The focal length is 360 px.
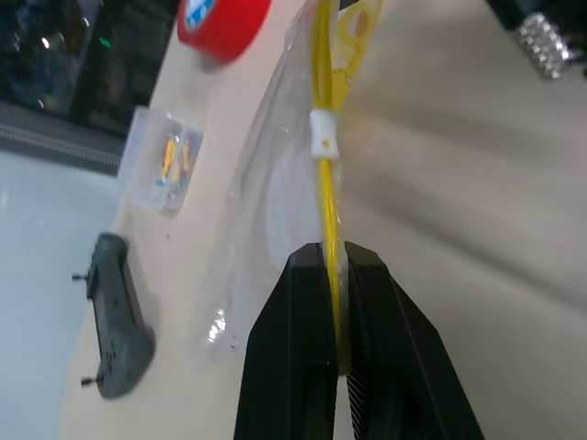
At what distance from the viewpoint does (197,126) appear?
1.299ft

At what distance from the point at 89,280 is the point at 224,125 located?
0.288 m

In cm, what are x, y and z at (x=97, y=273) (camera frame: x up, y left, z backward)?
(-6.5, 24.2, -44.4)

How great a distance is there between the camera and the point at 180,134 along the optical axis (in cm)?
38.9

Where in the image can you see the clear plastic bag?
(261, 183)

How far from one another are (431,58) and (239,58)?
22.5cm

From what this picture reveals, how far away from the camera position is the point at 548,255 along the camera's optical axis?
136 mm

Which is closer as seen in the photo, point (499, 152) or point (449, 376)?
point (449, 376)

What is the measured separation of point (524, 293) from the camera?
5.49 inches

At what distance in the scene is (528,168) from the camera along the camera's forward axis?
0.478 ft

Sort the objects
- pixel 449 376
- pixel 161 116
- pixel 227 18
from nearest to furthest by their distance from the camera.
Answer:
pixel 449 376, pixel 227 18, pixel 161 116

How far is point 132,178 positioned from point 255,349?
422 mm

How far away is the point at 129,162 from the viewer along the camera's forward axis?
1.415 feet

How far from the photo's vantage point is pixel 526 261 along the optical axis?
141 millimetres

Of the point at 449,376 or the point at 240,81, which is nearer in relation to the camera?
the point at 449,376

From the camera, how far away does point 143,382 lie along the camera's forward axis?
37.9cm

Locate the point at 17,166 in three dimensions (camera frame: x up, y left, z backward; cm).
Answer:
(9.6, 48.4, -62.8)
